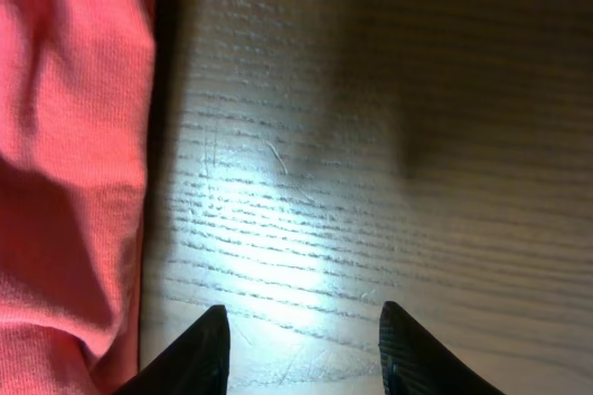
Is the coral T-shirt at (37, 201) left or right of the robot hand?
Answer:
left
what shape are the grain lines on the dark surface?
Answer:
they're long, thin, slightly wavy lines.
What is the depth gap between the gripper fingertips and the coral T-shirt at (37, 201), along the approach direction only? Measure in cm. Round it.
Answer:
5
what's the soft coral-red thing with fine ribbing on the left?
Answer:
a piece of fabric
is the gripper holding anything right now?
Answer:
no, its jaws are open and there's nothing between them.
